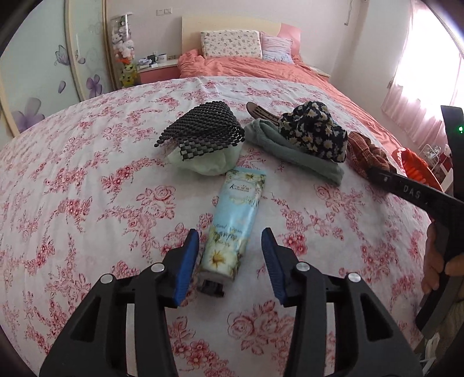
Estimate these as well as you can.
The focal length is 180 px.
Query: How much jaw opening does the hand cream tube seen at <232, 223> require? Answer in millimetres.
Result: 27 mm
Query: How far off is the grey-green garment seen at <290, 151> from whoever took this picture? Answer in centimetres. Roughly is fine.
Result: 17 cm
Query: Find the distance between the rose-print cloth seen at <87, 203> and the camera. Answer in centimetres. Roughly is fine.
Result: 13 cm
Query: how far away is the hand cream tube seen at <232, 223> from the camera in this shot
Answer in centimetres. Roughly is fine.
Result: 12 cm
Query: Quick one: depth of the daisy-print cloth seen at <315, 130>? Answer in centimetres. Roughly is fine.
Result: 15 cm
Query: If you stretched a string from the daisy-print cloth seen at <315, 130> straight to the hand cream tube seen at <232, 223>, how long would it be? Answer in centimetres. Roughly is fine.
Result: 11 cm
